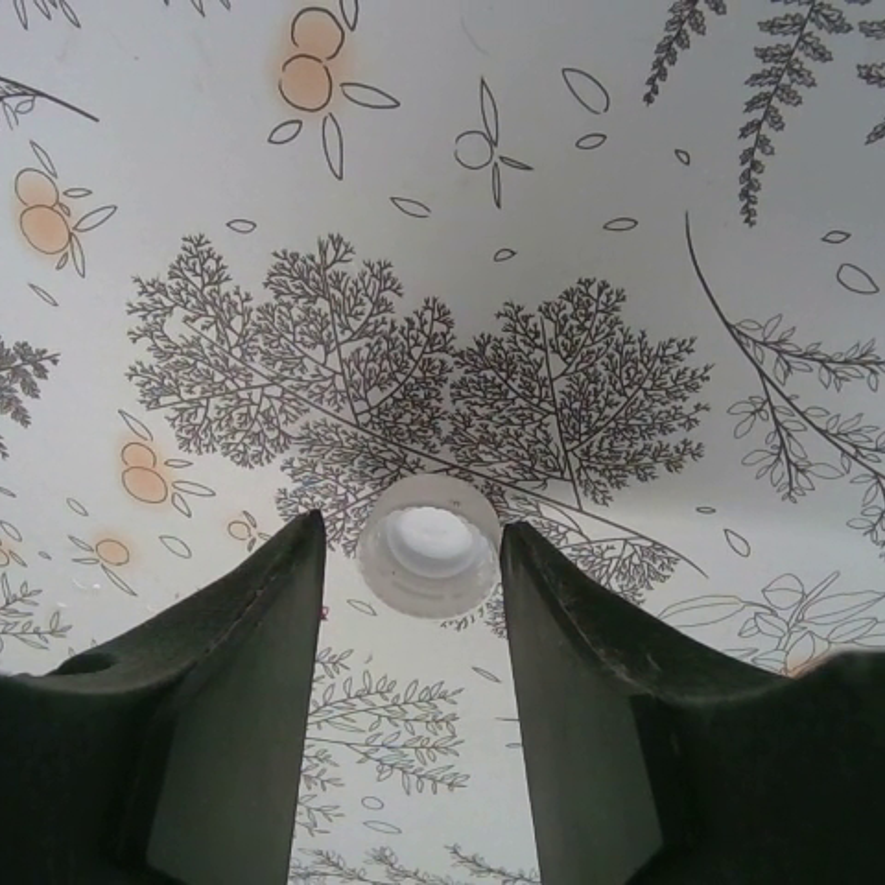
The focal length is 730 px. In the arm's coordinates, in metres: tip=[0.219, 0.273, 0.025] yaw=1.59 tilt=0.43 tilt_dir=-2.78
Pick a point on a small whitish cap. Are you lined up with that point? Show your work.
Small whitish cap: at (430, 544)
Where the gripper would land: (415, 519)
Offset right in the picture ≈ 0.003 m
Offset up in the picture ≈ -0.005 m
Picture right, in the arm's axes = (cos(yaw), sin(yaw)) = (cos(1.59), sin(1.59)) = (-0.019, 1.000)
Picture up, in the arm's axes = (-sin(yaw), cos(yaw)) = (-1.000, -0.019)
Move = offset right × picture right + offset up × picture up = 0.003 × (-0.019, 1.000) + (-0.005) × (-1.000, -0.019) = (0.005, 0.003) m
Target = tip + move = (0.219, 0.273) + (0.005, 0.003) = (0.224, 0.276) m
Length of the move = √(0.005² + 0.003²) = 0.006 m
Lined up (within 0.02 m)? 0.006 < 0.02, so yes
